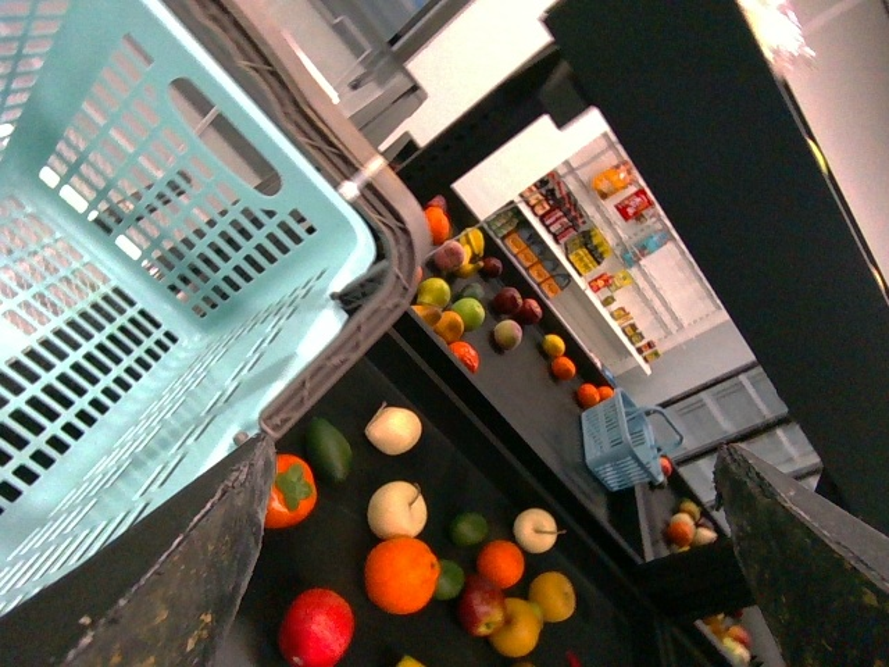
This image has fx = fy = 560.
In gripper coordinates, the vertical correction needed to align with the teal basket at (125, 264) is 102 mm down.
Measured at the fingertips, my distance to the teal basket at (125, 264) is 444 mm.
